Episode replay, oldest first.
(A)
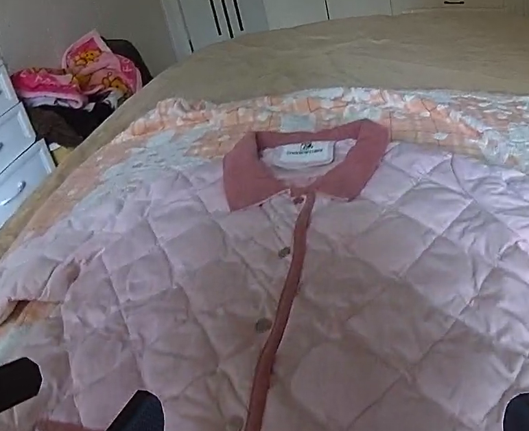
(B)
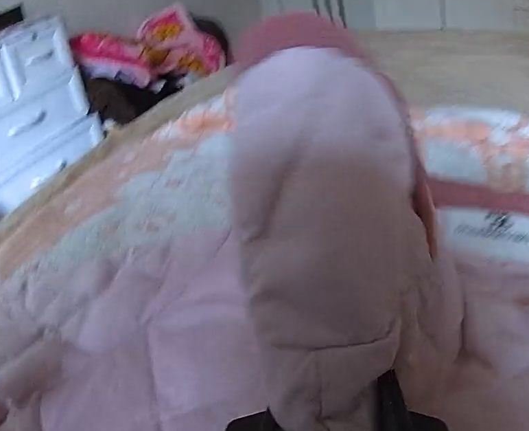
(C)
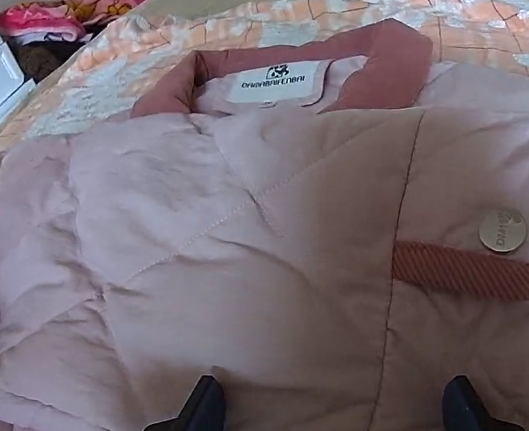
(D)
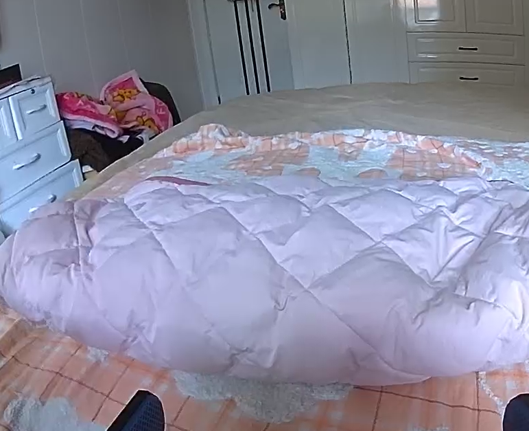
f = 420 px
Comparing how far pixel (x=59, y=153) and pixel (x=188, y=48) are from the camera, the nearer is pixel (x=59, y=153).
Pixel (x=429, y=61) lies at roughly 2.52 metres from the camera.
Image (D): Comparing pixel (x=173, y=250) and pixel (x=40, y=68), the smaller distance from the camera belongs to pixel (x=173, y=250).
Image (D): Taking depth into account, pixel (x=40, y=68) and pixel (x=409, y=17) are 2.23 metres apart.
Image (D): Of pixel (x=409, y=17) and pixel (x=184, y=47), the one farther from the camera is pixel (x=184, y=47).
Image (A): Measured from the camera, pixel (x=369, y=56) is 1.07 metres away.
